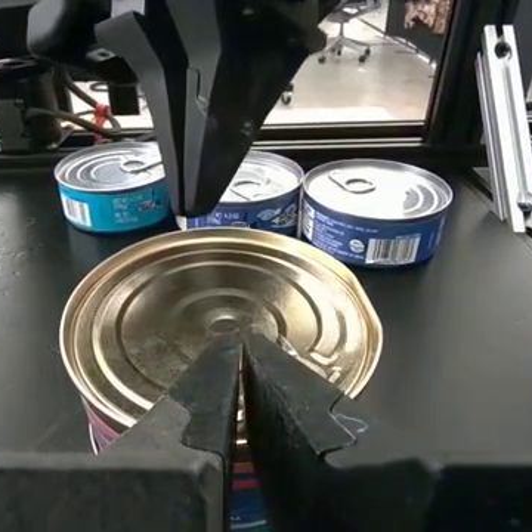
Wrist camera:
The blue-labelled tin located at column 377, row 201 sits twenty-eight centimetres from the camera.
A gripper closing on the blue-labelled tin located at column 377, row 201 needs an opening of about eight centimetres.
